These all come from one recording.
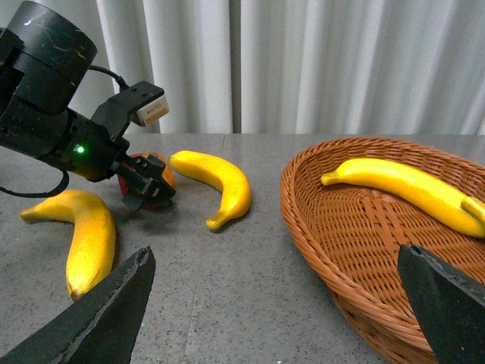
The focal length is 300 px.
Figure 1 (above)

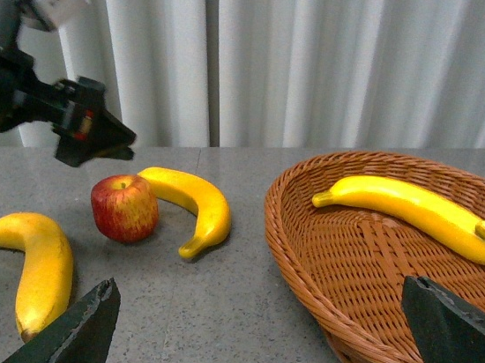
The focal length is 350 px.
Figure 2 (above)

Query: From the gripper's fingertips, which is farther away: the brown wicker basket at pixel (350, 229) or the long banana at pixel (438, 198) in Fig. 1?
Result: The long banana
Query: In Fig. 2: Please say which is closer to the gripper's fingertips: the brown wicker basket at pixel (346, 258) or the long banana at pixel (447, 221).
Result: The brown wicker basket
